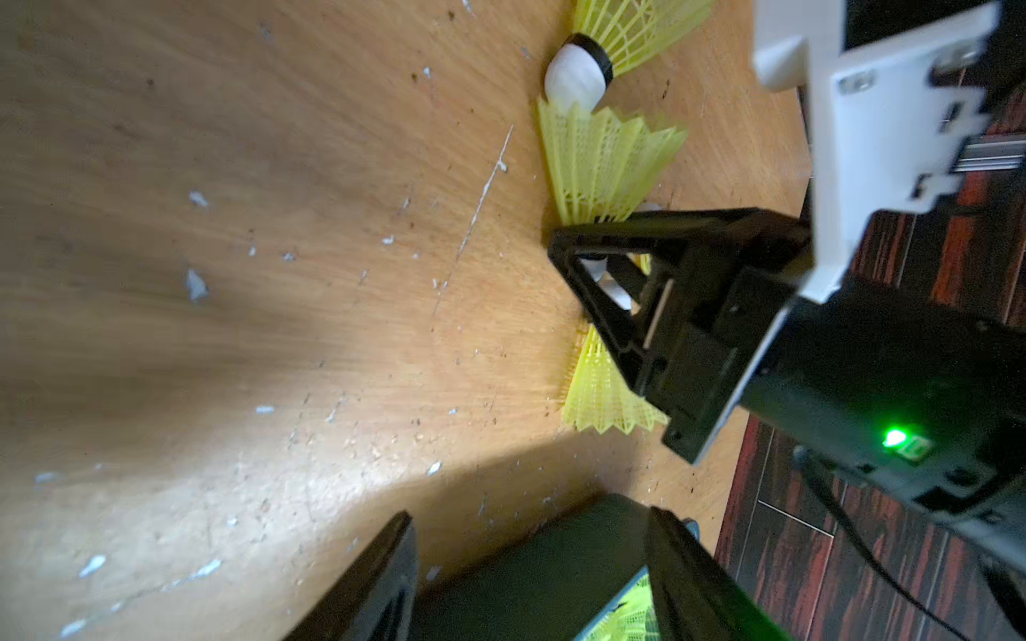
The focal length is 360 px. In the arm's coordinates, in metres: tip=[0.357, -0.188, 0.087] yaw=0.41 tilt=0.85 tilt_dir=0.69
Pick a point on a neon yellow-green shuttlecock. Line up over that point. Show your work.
Neon yellow-green shuttlecock: pixel (636, 28)
Spot straight below the gripper: (382, 422)
Offset right in the picture ≈ 0.116 m
Offset up in the picture ≈ 0.152 m
Picture right, in the arm's axes = (cos(yaw), sin(yaw)) = (cos(0.41), sin(0.41)) = (0.917, 0.399)
Picture up, in the arm's axes = (-sin(yaw), cos(yaw)) = (-0.399, 0.917)
Move = offset right × picture right + offset up × picture up = 0.116 × (0.917, 0.399) + 0.152 × (-0.399, 0.917) = (0.046, 0.186) m
Goal = tip + move = (0.357, -0.188) + (0.046, 0.186) = (0.403, -0.002) m
Length of the move = √(0.046² + 0.186²) = 0.192 m
Lined up before the move (within 0.02 m)? 0.192 ≥ 0.02, so no
